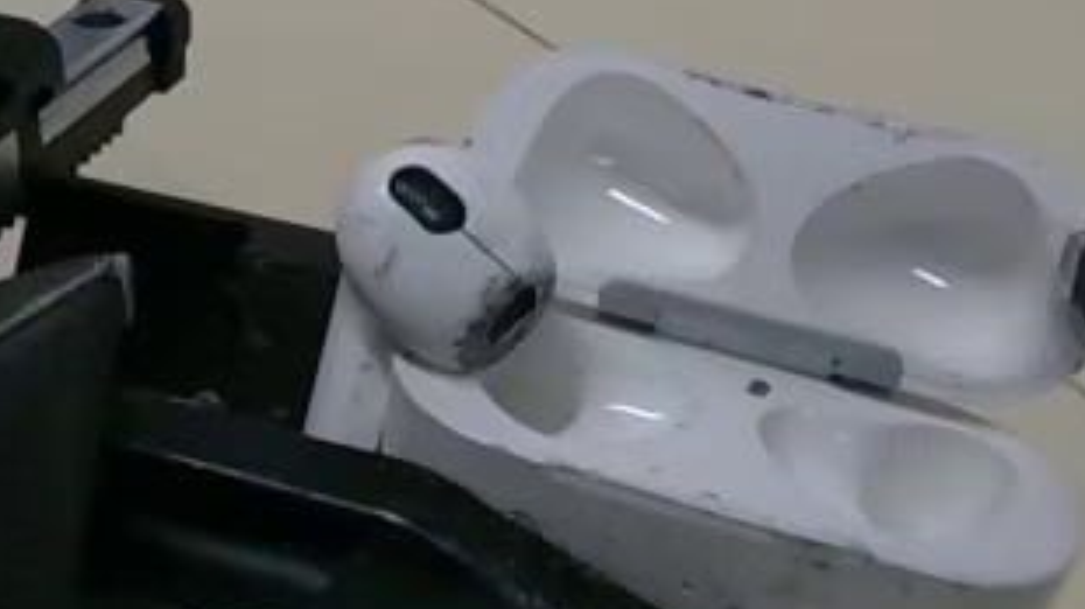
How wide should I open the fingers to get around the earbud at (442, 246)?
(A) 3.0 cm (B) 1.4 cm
B
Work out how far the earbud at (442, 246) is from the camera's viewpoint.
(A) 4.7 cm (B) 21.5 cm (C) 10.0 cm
C
